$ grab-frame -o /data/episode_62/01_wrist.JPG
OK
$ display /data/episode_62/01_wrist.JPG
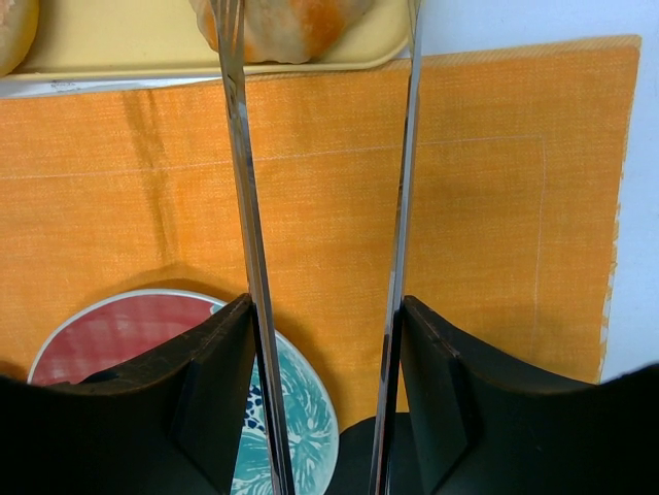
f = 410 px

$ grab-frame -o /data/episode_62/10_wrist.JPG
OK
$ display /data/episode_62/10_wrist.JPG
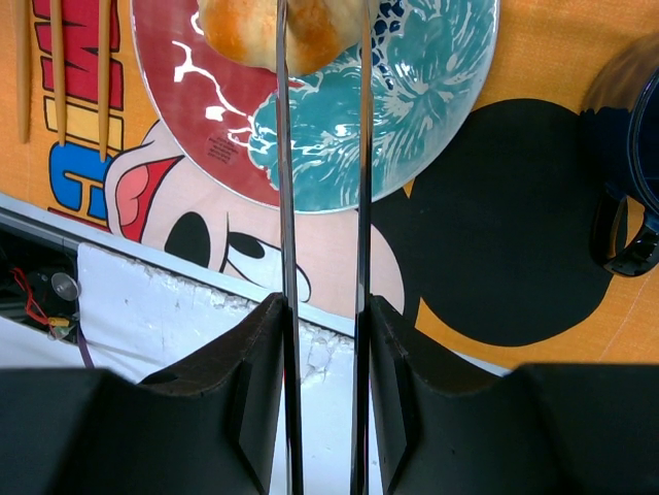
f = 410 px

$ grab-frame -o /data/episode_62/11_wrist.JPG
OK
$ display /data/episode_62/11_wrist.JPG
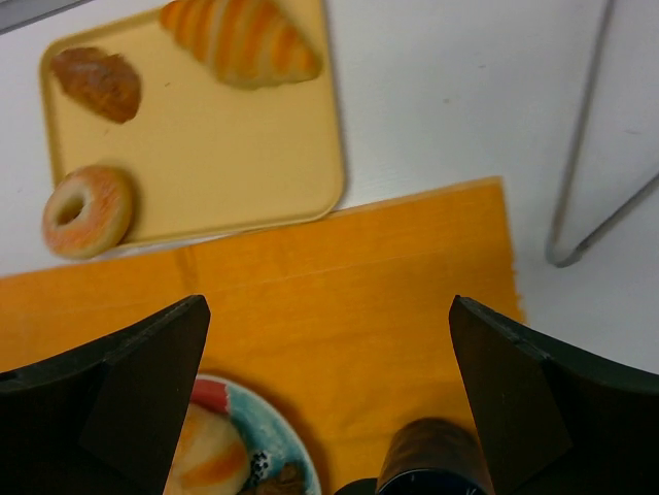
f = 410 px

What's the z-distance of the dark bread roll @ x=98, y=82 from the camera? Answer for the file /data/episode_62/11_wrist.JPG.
38.7cm
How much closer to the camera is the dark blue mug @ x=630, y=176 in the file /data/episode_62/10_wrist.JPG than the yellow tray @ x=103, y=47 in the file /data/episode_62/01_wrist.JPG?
7.2cm
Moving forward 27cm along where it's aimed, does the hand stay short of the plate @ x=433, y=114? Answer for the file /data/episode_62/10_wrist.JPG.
nope
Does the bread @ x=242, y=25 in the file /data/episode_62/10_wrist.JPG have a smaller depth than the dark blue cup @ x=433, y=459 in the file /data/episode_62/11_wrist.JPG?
yep
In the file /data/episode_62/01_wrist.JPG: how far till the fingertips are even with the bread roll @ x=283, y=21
13.5cm
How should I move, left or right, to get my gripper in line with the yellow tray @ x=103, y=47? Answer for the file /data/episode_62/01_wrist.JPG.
left
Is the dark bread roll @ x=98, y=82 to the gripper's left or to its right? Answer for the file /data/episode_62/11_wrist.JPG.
left
